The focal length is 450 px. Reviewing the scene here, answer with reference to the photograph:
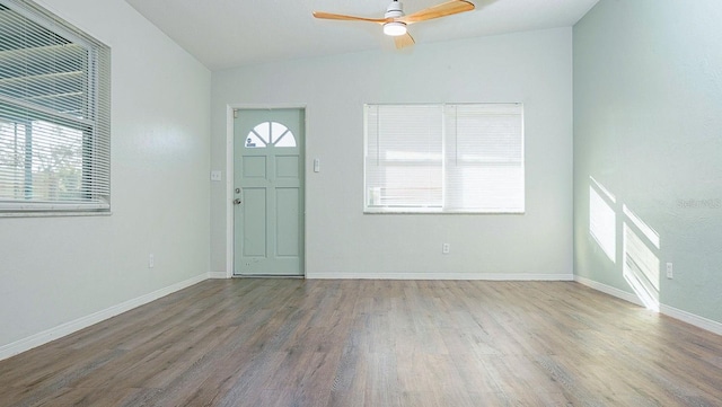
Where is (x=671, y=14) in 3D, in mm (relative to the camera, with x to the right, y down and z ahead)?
(2374, -1447, 3449)

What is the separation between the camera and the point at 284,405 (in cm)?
181

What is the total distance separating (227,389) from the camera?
1.98 meters

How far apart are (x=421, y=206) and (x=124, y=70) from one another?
3.28 meters

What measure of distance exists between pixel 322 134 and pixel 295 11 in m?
1.54

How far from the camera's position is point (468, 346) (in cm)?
262

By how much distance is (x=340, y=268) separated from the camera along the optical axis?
5.25m

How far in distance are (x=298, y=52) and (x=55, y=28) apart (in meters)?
2.56

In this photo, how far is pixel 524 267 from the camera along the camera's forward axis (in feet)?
17.0

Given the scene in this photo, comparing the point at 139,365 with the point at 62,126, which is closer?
the point at 139,365

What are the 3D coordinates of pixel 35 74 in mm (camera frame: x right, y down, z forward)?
(-1999, -790, 2773)

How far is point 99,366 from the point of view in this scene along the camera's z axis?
2283mm

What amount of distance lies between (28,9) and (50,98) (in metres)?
0.53

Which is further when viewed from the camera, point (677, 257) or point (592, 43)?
point (592, 43)

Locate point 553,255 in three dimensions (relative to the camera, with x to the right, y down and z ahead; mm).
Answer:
(2204, 595, 5176)

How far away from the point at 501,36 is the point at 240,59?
3.00 metres

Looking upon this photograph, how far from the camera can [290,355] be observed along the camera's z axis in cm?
244

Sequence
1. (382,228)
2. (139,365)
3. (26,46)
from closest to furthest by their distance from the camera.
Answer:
1. (139,365)
2. (26,46)
3. (382,228)

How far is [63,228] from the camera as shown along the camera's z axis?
2.93 metres

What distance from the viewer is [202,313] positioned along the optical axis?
3.47 metres

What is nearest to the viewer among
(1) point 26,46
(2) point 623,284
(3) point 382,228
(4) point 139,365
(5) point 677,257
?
(4) point 139,365

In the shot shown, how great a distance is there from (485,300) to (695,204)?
68.0 inches

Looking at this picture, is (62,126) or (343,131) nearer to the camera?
(62,126)
